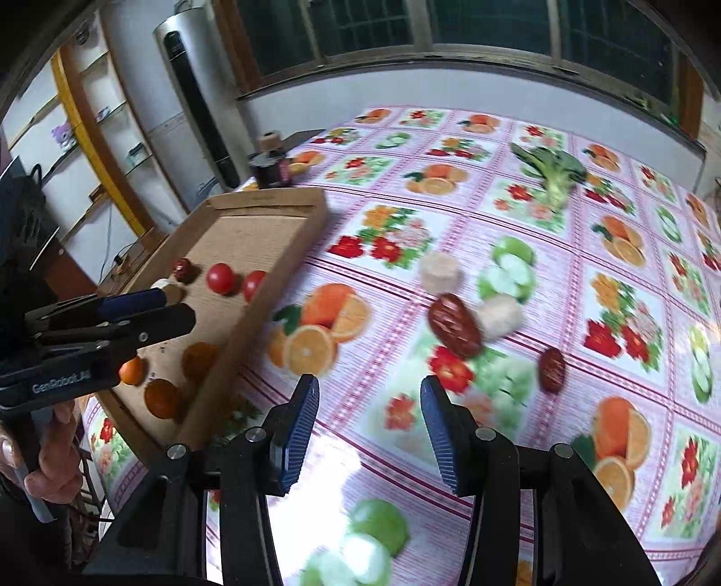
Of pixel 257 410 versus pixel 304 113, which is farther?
pixel 304 113

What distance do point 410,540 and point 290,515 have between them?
0.07m

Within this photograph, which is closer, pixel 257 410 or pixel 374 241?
pixel 257 410

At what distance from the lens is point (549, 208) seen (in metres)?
0.25

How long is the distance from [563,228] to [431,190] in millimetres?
161

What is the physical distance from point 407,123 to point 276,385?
53.5cm

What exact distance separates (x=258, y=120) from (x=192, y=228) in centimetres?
189.9

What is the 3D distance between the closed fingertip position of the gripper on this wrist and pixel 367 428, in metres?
0.05

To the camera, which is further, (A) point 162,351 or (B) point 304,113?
(B) point 304,113

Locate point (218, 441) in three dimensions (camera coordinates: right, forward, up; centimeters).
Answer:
(-11.3, 17.1, -10.0)

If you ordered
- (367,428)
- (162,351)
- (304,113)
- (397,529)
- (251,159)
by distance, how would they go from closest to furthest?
(397,529)
(367,428)
(162,351)
(251,159)
(304,113)

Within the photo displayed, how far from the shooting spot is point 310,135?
4.595 feet

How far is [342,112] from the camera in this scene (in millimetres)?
1296

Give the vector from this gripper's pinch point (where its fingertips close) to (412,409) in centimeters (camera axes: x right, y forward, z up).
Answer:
(2.8, 3.7, -2.6)

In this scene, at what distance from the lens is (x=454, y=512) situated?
0.12 metres

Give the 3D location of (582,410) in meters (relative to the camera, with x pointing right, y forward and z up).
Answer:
(0.145, 0.137, -0.068)

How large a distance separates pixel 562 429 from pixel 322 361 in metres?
0.18

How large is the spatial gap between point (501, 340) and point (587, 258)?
0.465 feet

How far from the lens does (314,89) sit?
48.37 inches

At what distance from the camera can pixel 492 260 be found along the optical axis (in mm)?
224

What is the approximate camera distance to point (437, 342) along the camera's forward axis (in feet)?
0.63

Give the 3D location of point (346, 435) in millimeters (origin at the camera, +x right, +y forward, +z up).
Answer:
(-13, 164, -79)

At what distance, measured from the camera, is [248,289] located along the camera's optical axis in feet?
0.73

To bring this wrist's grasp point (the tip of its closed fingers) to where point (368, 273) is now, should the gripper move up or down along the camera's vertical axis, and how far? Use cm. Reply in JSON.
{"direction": "up", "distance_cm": 6.9}

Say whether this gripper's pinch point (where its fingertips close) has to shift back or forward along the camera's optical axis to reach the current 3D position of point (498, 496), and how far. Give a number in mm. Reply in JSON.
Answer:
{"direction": "back", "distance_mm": 78}

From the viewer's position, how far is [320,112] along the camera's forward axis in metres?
1.36

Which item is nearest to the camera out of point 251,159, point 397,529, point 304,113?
point 397,529
